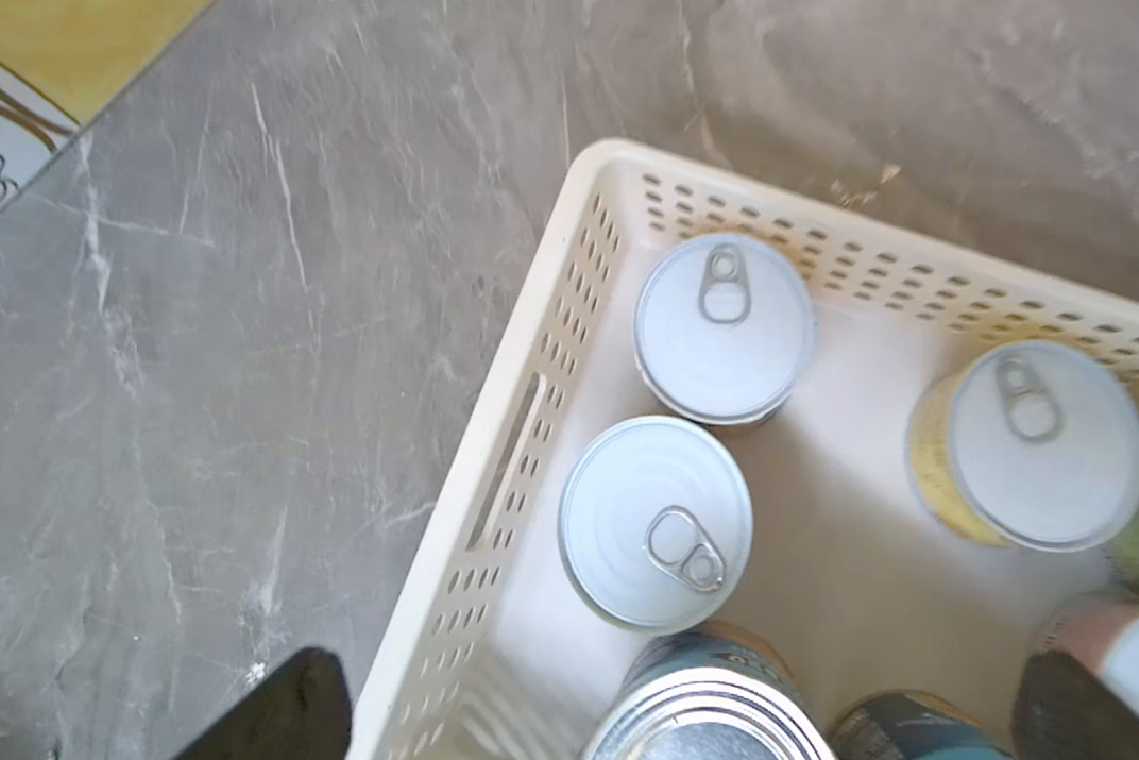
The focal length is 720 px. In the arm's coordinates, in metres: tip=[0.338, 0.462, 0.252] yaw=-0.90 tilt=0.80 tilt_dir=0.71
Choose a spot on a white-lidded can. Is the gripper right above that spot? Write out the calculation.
White-lidded can: pixel (723, 313)
Going straight down, the gripper lands at: (683, 595)
Error right in the picture ≈ 0.018 m
Error up in the picture ≈ 0.101 m
Picture right, in the arm's axes = (cos(yaw), sin(yaw)) = (cos(-0.90), sin(-0.90)) = (0.622, -0.783)
Picture up, in the arm's axes = (-sin(yaw), cos(yaw)) = (0.783, 0.622)
Move = error right × picture right + error up × picture up = 0.018 × (0.622, -0.783) + 0.101 × (0.783, 0.622) = (0.090, 0.049) m
New position = tip + move = (0.338, 0.462) + (0.090, 0.049) = (0.428, 0.511) m
Distance to move = √(0.090² + 0.049²) = 0.102 m
Lined up (within 0.02 m)? 0.102 ≥ 0.02, so no
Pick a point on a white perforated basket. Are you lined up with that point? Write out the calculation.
White perforated basket: pixel (503, 662)
Going straight down, the gripper lands at: (683, 595)
Error right in the picture ≈ -0.080 m
Error up in the picture ≈ -0.030 m
Picture right, in the arm's axes = (cos(yaw), sin(yaw)) = (cos(-0.90), sin(-0.90)) = (0.622, -0.783)
Picture up, in the arm's axes = (-sin(yaw), cos(yaw)) = (0.783, 0.622)
Move = error right × picture right + error up × picture up = -0.080 × (0.622, -0.783) + (-0.030) × (0.783, 0.622) = (-0.073, 0.044) m
New position = tip + move = (0.338, 0.462) + (-0.073, 0.044) = (0.265, 0.506) m
Distance to move = √((-0.073)² + 0.044²) = 0.085 m
Lined up (within 0.02 m)? 0.085 ≥ 0.02, so no
